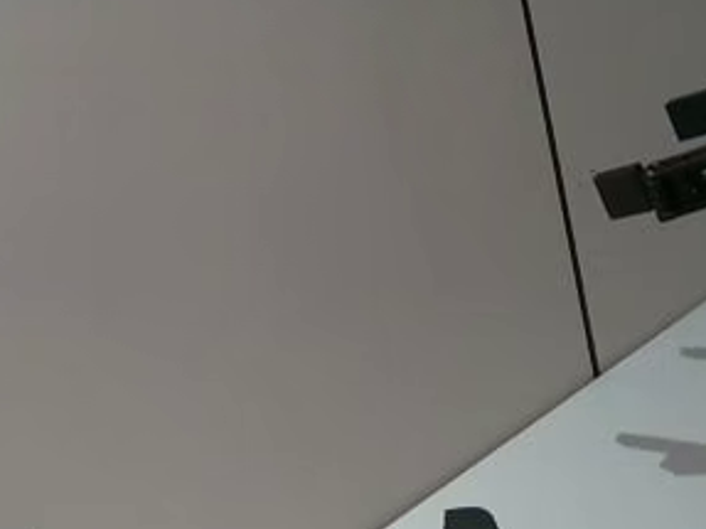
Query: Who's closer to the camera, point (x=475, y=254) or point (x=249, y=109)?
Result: point (x=249, y=109)
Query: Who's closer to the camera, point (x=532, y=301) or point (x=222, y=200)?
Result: point (x=222, y=200)
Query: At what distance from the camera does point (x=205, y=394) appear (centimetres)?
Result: 38.4
